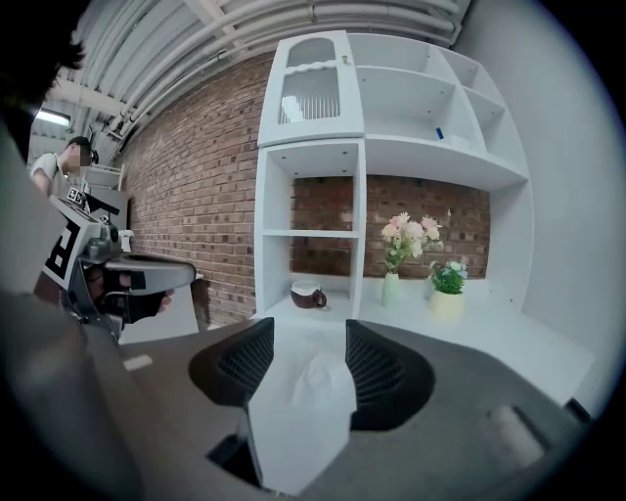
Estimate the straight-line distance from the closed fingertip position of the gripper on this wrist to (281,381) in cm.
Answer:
21.4

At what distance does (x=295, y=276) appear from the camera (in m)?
0.62

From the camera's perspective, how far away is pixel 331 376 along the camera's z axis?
22.2cm

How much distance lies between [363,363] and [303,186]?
2.285 ft

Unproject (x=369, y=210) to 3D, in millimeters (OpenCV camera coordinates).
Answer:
(261, -168, 624)

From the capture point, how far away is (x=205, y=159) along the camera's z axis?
76.6 centimetres

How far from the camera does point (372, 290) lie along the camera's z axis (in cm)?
56.5

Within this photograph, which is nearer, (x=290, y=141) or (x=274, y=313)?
(x=290, y=141)

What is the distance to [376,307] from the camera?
470 millimetres

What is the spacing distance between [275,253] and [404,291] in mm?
529

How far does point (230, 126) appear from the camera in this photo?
71.4 cm

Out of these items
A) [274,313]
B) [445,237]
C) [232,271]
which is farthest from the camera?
[232,271]

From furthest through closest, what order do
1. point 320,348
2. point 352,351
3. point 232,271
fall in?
point 232,271, point 320,348, point 352,351

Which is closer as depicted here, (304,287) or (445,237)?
(304,287)

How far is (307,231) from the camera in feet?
1.20

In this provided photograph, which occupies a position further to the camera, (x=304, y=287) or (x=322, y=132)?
(x=304, y=287)

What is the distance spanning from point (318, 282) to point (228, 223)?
590mm

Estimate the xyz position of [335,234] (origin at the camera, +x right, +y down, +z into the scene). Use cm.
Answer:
(5.9, -3.4, 35.3)

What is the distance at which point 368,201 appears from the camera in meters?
0.62

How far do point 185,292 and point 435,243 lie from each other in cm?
116.6

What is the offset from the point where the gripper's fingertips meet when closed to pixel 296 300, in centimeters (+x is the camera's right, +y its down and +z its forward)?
(-3.6, 11.0, 33.6)

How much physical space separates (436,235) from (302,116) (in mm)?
503

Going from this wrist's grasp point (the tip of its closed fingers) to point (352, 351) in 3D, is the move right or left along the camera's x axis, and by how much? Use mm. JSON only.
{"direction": "right", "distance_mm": 36}

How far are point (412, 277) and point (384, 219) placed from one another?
30.1cm

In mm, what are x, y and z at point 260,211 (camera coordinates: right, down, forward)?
(-138, -101, 390)

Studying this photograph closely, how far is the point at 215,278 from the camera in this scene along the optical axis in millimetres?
817

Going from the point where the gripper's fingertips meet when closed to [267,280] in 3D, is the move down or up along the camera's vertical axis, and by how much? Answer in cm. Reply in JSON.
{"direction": "down", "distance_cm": 4.4}
